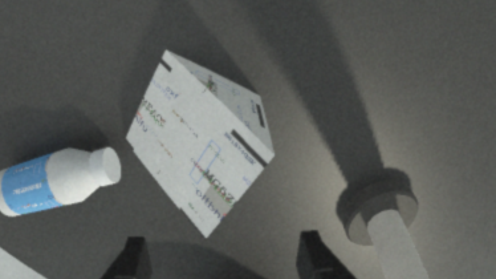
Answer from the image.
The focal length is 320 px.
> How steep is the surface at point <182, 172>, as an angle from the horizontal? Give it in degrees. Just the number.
44
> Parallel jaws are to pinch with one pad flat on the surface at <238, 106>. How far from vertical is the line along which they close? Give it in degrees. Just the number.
90
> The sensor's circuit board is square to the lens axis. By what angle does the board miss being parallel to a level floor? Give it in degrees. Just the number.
35
